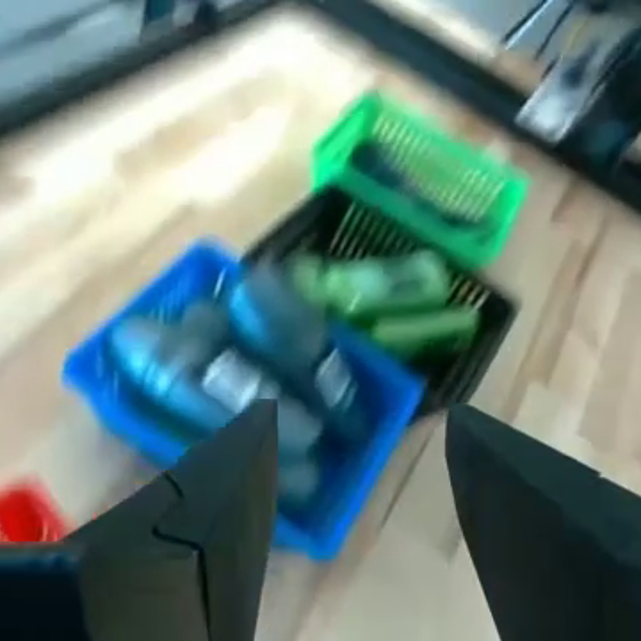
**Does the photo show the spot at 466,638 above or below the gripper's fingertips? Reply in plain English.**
In the photo, the spot at 466,638 is below the gripper's fingertips.

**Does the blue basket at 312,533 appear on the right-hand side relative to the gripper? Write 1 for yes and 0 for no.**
0

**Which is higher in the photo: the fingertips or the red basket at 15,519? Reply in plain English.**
The fingertips are higher in the photo.

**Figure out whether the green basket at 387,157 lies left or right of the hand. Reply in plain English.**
To line up with the green basket at 387,157, the gripper must shift right.

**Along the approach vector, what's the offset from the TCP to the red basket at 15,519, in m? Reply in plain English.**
The forward offset of the red basket at 15,519 from the gripper's fingertips along the tool axis is 0.09 m.

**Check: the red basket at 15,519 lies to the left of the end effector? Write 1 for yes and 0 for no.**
1

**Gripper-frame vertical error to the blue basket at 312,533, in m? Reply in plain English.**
The up/down offset of the blue basket at 312,533 from the tool axis, in the gripper frame, is 0.13 m down.

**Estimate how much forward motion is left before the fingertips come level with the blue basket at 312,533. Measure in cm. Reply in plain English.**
Along the tool axis, the blue basket at 312,533 sits beyond the tool tip by 13 cm.

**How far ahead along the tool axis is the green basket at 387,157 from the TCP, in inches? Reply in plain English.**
For the fingertips to be even with the green basket at 387,157, the arm must advance 16 in.

